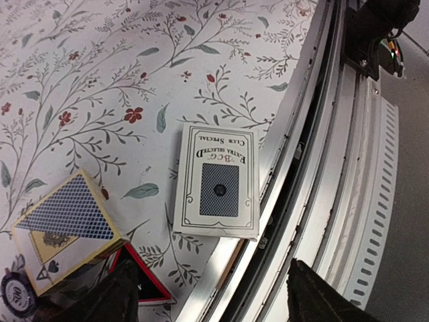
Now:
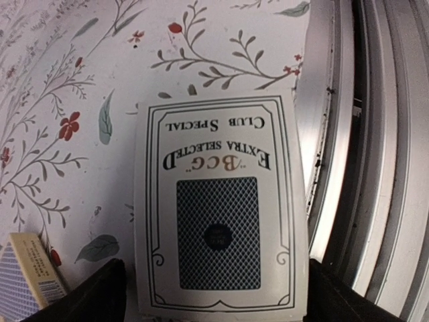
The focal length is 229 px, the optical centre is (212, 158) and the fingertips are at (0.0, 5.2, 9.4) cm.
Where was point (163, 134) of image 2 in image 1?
[197, 140]
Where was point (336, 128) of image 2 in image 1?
[284, 157]
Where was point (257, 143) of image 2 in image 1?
[240, 152]
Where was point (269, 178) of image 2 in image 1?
[244, 167]
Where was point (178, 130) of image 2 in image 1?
[205, 140]
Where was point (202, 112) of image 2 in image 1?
[216, 134]
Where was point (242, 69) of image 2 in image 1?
[243, 114]
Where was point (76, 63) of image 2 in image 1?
[141, 75]
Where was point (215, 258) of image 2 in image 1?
[217, 200]
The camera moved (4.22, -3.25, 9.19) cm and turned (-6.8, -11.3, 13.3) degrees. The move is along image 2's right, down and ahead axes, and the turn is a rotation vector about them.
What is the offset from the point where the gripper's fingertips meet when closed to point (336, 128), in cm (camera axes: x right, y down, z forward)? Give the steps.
Same point in image 1: (284, 157)
Lens distortion: too large to triangulate
Depth ≈ 9.8 cm
Right of the camera ≈ 6.0 cm
Down from the camera ≈ -1.4 cm
From the fingertips = (right, down, depth) − fingertips = (6.0, -1.4, 9.8) − (0.0, 5.2, 9.4) = (6.0, -6.6, 0.4) cm
If I closed now, would that point be between the fingertips? no
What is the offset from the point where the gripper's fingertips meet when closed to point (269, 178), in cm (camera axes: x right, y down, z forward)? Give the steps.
Same point in image 1: (244, 167)
Lens distortion: small
Corrected for the turn = (244, 167) rotated by (6.8, 11.3, -13.3) degrees = (290, 126)
Parallax in y = 126 − 178 = -52 px
Pixels from centre = 126 − 158 = -32 px
Depth = (focal length × move down − pixels from centre × move ahead) ÷ parallax = (229 × (-3.25) − (-32) × 9.19) ÷ (-52) = (-744.25 − (-294.08)) ÷ (-52) = -450.17 ÷ (-52) = 8.7 cm
Right of the camera = (x − centre x) × depth ÷ focal length = (269 − 212) × 8.7 ÷ 229 = 2.2 cm
Down from the camera = (y − centre y) × depth ÷ focal length = (178 − 158) × 8.7 ÷ 229 = 0.8 cm
From the fingertips = (right, down, depth) − fingertips = (2.2, 0.8, 8.7) − (0.0, 5.2, 9.4) = (2.2, -4.4, -0.7) cm
If I closed now, would that point be between the fingertips? no
